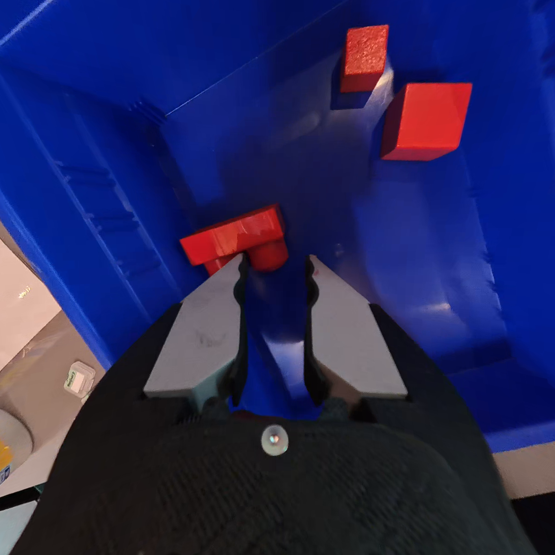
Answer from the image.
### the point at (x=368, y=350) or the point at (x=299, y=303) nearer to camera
the point at (x=368, y=350)

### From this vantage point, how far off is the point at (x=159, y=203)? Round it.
15 cm

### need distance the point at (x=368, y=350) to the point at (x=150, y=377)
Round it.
7 cm

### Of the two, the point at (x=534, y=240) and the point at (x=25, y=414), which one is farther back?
the point at (x=25, y=414)

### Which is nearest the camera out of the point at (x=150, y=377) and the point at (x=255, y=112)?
the point at (x=150, y=377)

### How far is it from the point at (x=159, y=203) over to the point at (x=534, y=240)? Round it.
22 cm

